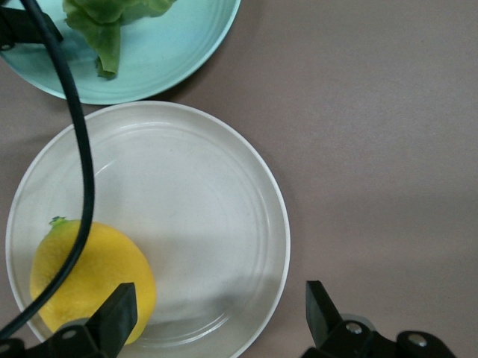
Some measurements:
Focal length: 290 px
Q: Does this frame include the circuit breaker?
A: No
